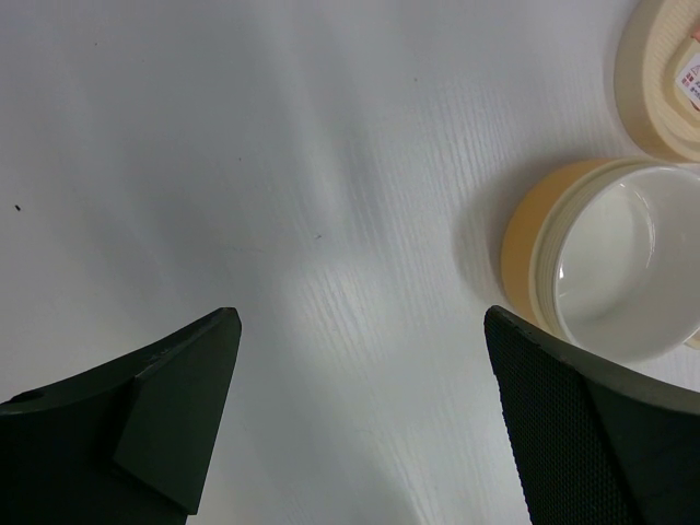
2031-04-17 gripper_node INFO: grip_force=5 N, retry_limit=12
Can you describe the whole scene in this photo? Two black gripper jaws point inward from the bottom corners over a pale, mostly bare surface with faint grain lines. On the right is an open round container with a yellowish outside and a glossy white inside, and above it is part of a cream-coloured round object with a small printed label.
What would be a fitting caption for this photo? A gripper's dark jaws reach over a pale tabletop beside an open round container.
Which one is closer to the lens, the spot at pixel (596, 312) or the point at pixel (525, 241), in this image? The point at pixel (525, 241) is nearer the lens.
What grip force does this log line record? 5 N
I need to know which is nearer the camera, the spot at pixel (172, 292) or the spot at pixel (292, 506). That's the spot at pixel (172, 292).
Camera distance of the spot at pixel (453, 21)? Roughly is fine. Close to 23 cm.
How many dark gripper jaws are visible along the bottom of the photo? Two
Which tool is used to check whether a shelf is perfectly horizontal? A spirit level
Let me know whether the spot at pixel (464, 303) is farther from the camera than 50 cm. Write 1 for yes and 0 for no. 0
